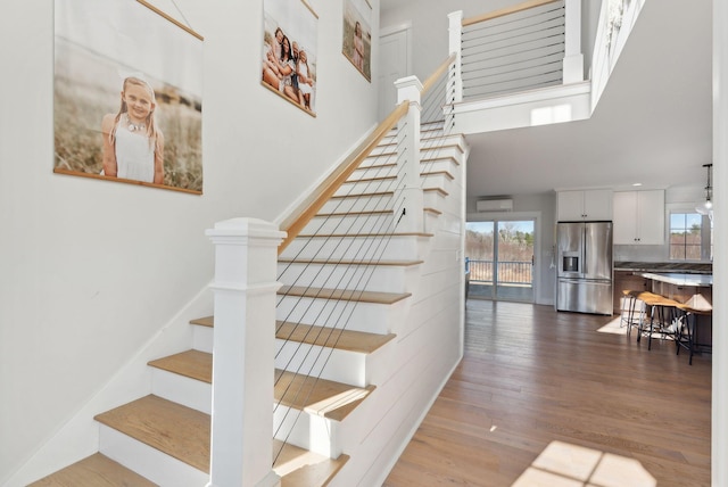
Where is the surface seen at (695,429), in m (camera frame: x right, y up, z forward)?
(2.21, -1.24, 2.33)

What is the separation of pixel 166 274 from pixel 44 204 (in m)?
0.68

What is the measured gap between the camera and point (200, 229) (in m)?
2.25

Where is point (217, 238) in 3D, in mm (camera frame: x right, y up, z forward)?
(-410, 14, 982)

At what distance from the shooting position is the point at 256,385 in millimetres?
1005

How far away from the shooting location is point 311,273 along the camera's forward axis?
2.40m

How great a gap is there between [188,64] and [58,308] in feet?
5.00

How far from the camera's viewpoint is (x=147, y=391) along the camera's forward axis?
6.24ft

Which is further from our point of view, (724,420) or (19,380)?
(19,380)

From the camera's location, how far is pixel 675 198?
629 cm

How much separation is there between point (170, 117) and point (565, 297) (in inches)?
264

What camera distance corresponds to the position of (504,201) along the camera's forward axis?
748 centimetres

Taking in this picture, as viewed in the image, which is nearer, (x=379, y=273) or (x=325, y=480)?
(x=325, y=480)

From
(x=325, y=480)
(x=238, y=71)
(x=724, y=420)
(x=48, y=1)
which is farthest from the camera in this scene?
(x=238, y=71)

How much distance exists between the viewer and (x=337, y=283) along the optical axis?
226 cm

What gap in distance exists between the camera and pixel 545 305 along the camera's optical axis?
7113 millimetres

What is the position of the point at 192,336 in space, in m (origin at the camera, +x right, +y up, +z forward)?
(-1.06, -0.58, 2.18)

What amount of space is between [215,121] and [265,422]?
6.57 feet

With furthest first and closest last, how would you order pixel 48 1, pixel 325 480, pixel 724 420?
1. pixel 48 1
2. pixel 325 480
3. pixel 724 420

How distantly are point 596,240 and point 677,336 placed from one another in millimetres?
2308

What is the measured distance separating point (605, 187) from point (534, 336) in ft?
11.2

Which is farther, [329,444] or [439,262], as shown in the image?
[439,262]

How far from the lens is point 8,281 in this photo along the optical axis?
1.41 m
